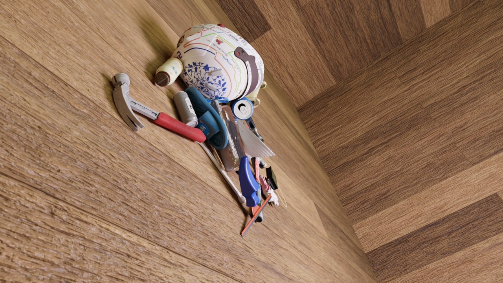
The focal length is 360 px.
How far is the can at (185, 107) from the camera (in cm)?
103.0
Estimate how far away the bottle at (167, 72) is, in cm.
104.9
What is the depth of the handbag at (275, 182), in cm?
133.8
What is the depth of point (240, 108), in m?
1.306
